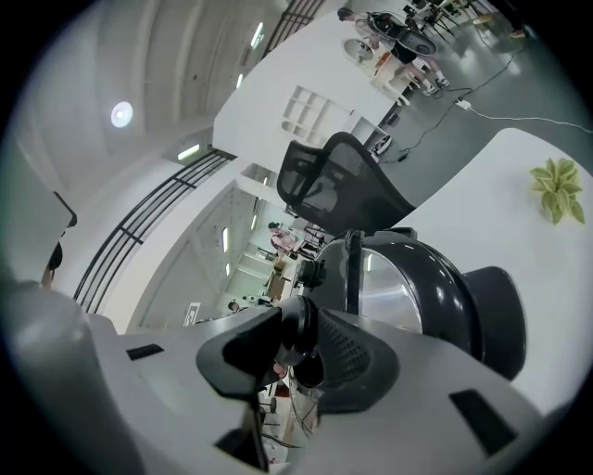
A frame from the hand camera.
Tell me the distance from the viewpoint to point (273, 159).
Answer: Approx. 3.49 m
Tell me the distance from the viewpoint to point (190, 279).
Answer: Approx. 2.91 m
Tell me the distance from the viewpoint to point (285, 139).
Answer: Approx. 3.00 m
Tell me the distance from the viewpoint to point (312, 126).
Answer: Approx. 2.64 m
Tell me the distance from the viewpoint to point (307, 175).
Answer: Approx. 0.62 m
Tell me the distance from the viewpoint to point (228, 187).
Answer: Approx. 3.04 m
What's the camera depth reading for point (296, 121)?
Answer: Approx. 2.60 m
